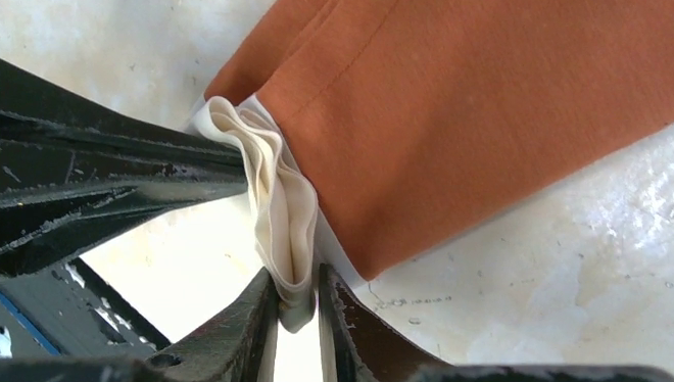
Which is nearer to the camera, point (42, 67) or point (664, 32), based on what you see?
point (664, 32)

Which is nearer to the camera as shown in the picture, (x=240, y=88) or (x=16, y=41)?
(x=240, y=88)

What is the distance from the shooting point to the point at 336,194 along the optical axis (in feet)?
0.446

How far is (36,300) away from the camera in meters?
0.240

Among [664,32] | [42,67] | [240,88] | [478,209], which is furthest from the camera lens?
[42,67]

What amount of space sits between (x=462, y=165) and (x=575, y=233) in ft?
0.117

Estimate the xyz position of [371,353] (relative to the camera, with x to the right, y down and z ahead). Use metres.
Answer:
(0.006, 0.029, 0.077)

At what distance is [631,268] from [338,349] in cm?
8.6

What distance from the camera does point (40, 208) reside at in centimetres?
11.5

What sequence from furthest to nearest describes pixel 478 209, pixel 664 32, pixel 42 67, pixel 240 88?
pixel 42 67
pixel 240 88
pixel 478 209
pixel 664 32

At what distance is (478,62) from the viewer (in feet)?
0.369

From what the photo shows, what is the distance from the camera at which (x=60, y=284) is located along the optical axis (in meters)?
0.226

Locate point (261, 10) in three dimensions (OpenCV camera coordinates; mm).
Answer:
(-24, -57, 142)

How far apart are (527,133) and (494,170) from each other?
0.039 feet

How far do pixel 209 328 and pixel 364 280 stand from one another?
6.9 cm

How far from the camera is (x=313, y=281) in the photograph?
13.7 cm

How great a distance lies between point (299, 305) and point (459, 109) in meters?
0.073

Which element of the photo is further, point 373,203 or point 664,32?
point 373,203

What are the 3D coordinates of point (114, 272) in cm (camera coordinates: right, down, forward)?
(-10.9, 4.0, 20.7)

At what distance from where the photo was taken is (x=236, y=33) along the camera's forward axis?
0.148 metres

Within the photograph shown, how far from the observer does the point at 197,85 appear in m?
0.159

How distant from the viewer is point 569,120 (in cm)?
10.8

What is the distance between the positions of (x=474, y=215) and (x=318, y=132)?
0.166 ft
